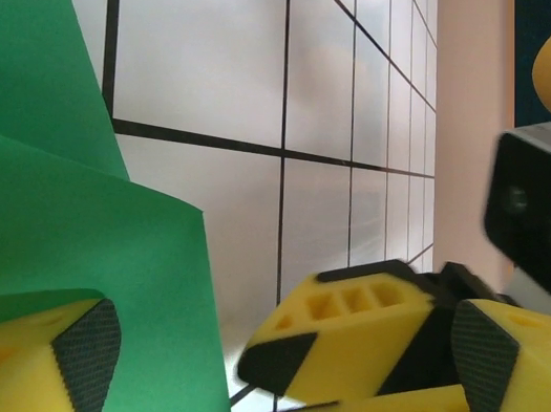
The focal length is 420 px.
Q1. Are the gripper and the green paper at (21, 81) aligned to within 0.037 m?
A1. No

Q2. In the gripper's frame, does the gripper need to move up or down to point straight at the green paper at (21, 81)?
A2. up

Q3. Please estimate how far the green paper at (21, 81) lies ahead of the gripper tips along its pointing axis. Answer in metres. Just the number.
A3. 0.020

